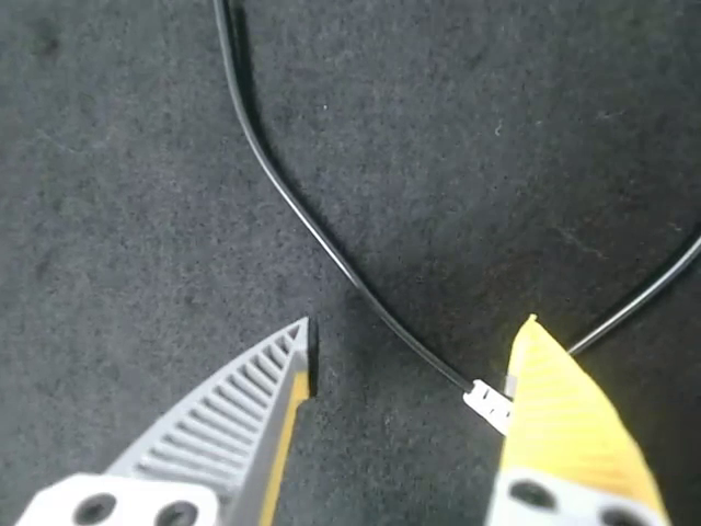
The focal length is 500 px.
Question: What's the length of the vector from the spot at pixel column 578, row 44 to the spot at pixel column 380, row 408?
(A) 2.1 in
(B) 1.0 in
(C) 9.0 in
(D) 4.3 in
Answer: (D)

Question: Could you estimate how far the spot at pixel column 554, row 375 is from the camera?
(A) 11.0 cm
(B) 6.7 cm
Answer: (A)

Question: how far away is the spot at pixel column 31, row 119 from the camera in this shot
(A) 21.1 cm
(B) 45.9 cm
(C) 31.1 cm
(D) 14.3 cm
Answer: (D)

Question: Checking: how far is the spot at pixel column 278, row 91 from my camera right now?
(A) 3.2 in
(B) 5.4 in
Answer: (B)

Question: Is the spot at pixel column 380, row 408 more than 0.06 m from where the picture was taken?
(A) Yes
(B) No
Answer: (A)

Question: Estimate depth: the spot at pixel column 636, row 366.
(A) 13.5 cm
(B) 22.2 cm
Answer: (A)

